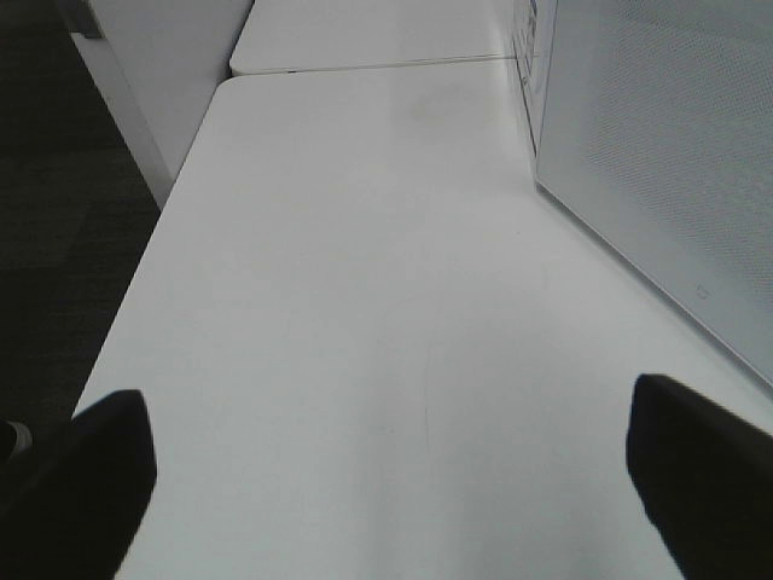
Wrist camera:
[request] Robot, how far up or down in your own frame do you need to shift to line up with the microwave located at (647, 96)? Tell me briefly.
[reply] I'd say 3.7 centimeters up.
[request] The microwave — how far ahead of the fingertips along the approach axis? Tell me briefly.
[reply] Approximately 28.3 centimeters.
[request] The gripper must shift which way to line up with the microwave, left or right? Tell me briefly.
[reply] It's right for the microwave.
